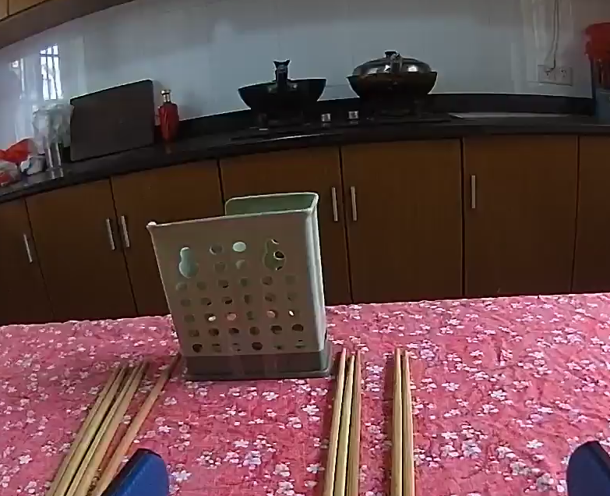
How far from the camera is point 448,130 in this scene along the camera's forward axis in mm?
1443

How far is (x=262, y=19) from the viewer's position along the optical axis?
6.276 feet

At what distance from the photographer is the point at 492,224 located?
1.516m

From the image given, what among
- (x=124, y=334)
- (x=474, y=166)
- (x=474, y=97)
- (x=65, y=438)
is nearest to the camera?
(x=65, y=438)

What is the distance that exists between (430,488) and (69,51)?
2385 millimetres

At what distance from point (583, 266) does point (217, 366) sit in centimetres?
155.9

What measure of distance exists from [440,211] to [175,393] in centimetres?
127.1

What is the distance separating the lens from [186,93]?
201.1 cm

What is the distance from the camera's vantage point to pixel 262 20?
1.912 m

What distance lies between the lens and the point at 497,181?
1.475 m

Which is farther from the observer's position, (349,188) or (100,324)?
(349,188)

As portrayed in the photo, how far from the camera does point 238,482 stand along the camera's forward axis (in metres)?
0.283

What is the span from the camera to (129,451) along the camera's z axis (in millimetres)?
324

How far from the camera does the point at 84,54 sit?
1.982m

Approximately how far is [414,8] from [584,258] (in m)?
1.250

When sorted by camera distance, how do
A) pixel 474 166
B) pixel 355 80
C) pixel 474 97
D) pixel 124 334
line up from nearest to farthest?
1. pixel 124 334
2. pixel 474 166
3. pixel 355 80
4. pixel 474 97

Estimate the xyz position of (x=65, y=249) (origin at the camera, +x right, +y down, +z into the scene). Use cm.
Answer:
(-88.4, -1.8, 161.6)

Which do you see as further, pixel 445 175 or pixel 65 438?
pixel 445 175

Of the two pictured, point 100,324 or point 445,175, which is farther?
point 445,175

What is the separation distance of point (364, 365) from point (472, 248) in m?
1.245

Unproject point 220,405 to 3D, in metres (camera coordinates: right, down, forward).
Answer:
(-0.071, 0.126, 0.373)

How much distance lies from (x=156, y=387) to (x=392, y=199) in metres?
1.218

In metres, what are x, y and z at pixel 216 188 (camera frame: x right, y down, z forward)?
(-0.287, -0.195, 1.532)
